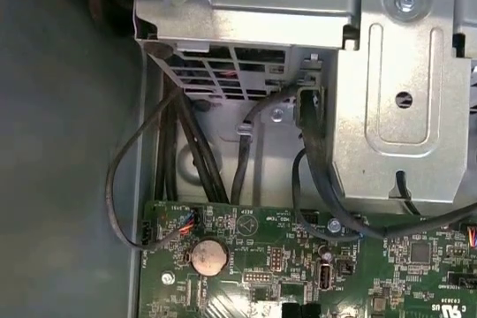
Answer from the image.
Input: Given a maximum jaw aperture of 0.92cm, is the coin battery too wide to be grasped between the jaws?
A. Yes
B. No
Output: A. Yes
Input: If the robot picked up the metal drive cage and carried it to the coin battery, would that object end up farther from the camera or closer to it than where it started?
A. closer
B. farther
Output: B. farther
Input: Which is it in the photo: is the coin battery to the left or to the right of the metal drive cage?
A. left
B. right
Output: A. left
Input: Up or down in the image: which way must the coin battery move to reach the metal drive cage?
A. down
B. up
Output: B. up
